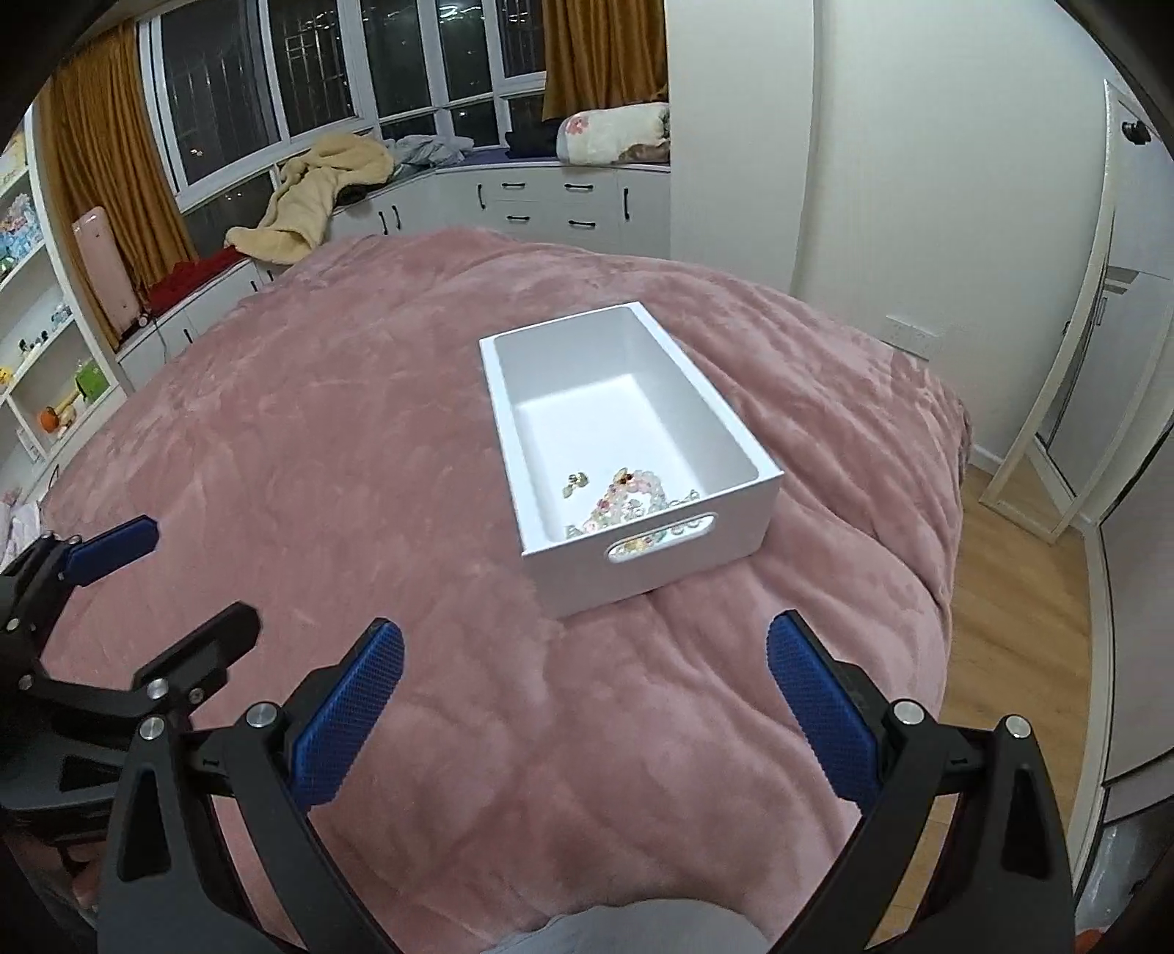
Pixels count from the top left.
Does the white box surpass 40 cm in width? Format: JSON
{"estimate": false}
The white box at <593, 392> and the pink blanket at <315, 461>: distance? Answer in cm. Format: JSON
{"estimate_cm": 35.9}
